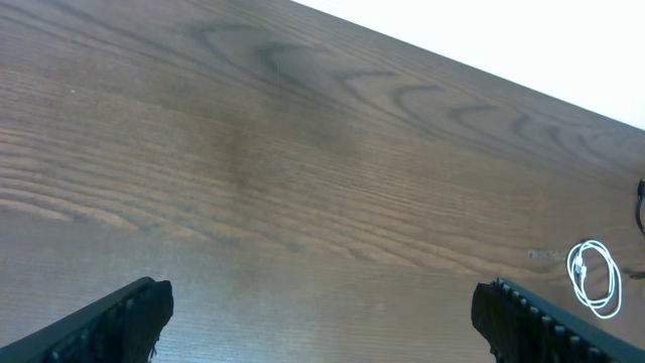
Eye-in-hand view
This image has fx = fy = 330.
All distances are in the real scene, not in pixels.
1. How far is the spot at (49,47) located from the spot at (262,177)?
26.8 cm.
2. Which of these two is further from the camera: the spot at (529,169), the spot at (49,47)?
The spot at (529,169).
3. how far is the spot at (529,169) from the spot at (429,156) in real life
20.6 cm.
4. From the camera, how far is the spot at (262,177)?
39.9 cm.
5. How far is the spot at (548,253) located from the spot at (219,281)?
51.1 cm.
6. Estimate depth: the spot at (429,156).
49.2 cm.
